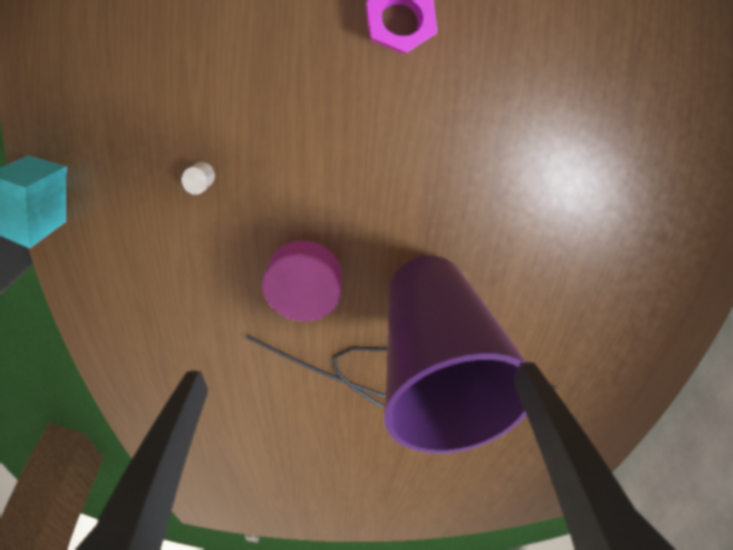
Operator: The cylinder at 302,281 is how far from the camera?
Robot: 215 mm
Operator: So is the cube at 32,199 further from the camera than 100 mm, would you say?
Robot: yep
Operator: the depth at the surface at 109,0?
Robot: 135 mm
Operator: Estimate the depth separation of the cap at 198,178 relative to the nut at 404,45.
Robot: 34 mm
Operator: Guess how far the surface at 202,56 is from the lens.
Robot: 163 mm
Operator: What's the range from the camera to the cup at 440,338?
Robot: 152 mm
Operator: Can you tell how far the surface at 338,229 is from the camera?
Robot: 221 mm
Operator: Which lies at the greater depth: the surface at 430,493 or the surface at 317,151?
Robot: the surface at 430,493
